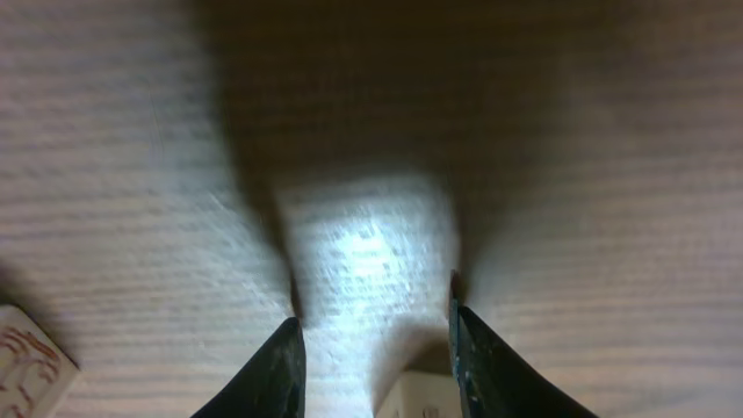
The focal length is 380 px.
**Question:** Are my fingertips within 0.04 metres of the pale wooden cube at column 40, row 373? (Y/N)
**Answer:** N

